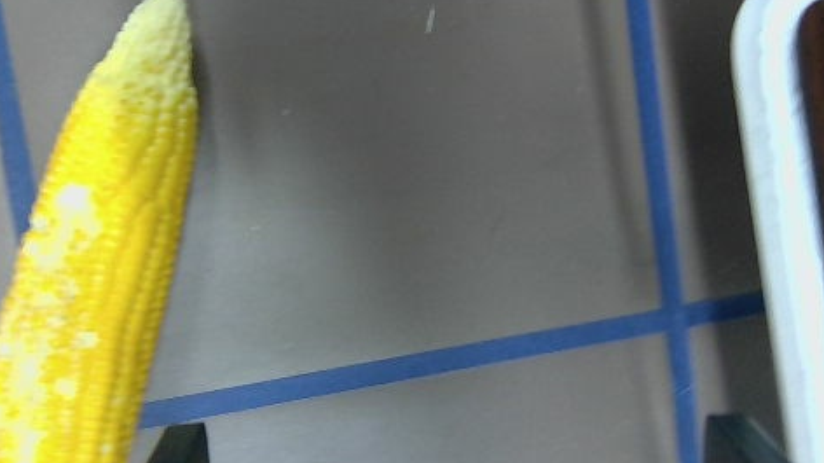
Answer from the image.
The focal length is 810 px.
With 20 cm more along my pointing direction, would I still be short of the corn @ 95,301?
No
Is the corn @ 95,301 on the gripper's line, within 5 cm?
No
